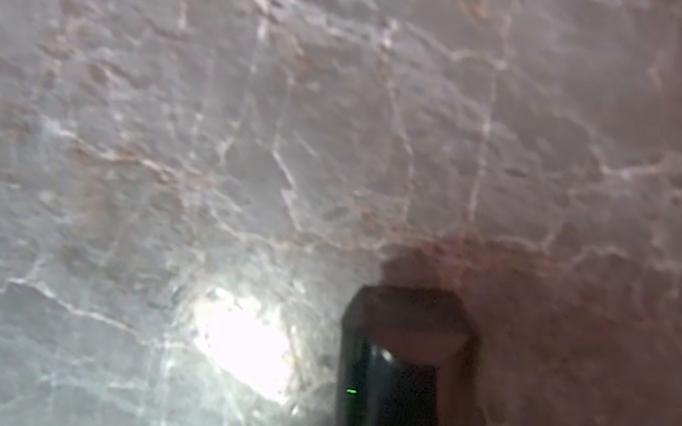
Prompt: Is the spot at pixel (6, 253) in excess of 20cm from the lens?
A: Yes
B: No
Response: B: No

Prompt: Is the spot at pixel (526, 170) in excess of 20cm from the lens?
A: No
B: Yes
Response: A: No

Prompt: Is the spot at pixel (109, 388) in excess of 20cm from the lens?
A: No
B: Yes
Response: A: No

Prompt: Is the spot at pixel (584, 281) in excess of 4cm from the lens?
A: Yes
B: No
Response: A: Yes

Prompt: Is the spot at pixel (562, 88) in excess of 5cm from the lens?
A: No
B: Yes
Response: B: Yes

Prompt: Is the spot at pixel (16, 187) in excess of 4cm from the lens?
A: No
B: Yes
Response: B: Yes

